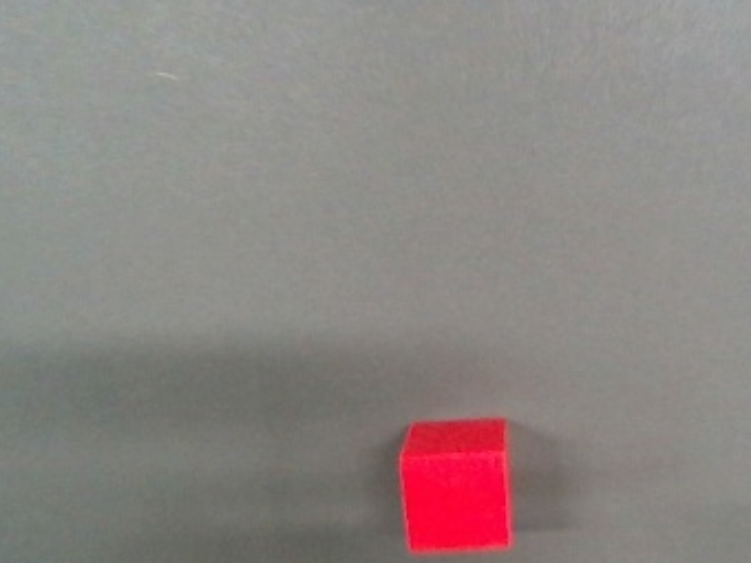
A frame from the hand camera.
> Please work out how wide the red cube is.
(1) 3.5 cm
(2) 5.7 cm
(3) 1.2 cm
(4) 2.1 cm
(1) 3.5 cm
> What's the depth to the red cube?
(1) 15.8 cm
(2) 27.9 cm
(2) 27.9 cm
